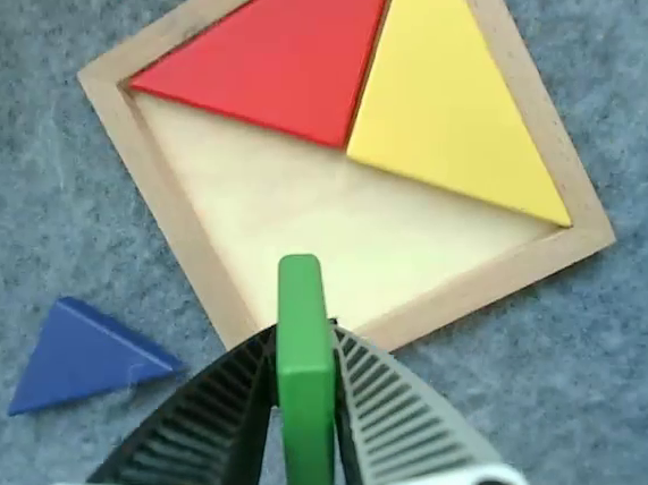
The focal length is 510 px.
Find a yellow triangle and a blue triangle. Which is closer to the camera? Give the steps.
Yellow triangle: at (446, 118), depth ≈ 14.8 cm
Blue triangle: at (84, 354), depth ≈ 17.2 cm
Depths: 14.8 < 17.2
Closer: yellow triangle
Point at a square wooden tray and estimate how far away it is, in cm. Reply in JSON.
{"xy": [175, 224], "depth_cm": 16.4}
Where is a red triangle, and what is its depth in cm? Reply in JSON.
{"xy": [270, 60], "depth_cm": 15.2}
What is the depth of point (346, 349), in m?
0.12
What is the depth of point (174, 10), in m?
0.15
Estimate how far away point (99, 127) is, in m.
0.17
